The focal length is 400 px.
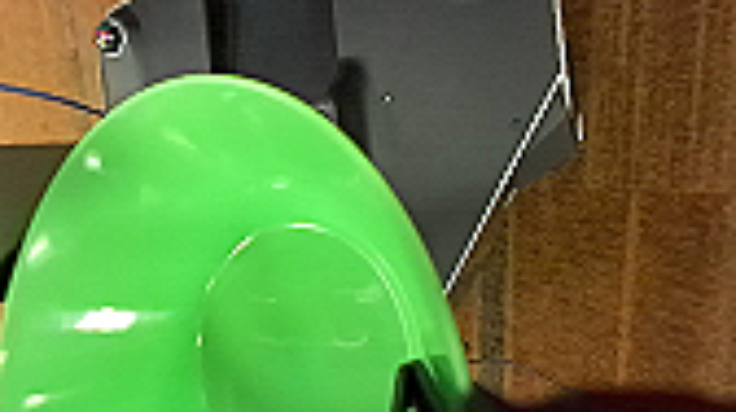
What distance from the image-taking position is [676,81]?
1.860ft

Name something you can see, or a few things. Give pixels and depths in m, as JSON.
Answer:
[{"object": "brown wooden floor", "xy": [659, 221], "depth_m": 0.605}, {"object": "lime green shallow bowl", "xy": [221, 265], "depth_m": 0.190}]

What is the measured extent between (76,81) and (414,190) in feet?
3.49

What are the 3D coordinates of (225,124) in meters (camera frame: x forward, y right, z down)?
(0.151, -0.054, -0.031)

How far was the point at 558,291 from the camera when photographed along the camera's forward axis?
674 mm

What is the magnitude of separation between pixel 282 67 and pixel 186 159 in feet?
1.28

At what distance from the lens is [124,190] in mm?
168

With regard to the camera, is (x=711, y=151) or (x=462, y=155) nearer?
(x=462, y=155)

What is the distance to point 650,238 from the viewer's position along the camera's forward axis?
2.011 ft

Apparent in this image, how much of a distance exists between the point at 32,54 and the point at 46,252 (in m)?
1.28

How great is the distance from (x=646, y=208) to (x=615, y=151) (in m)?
0.10

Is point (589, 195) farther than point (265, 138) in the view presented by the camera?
Yes

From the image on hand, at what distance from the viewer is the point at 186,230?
0.18 meters

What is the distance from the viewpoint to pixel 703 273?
1.956ft

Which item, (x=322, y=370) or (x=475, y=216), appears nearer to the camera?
(x=322, y=370)

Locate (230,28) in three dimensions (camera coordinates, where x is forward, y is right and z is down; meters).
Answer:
(0.562, -0.195, -0.253)

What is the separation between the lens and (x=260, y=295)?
0.18 metres

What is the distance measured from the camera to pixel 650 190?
602 mm
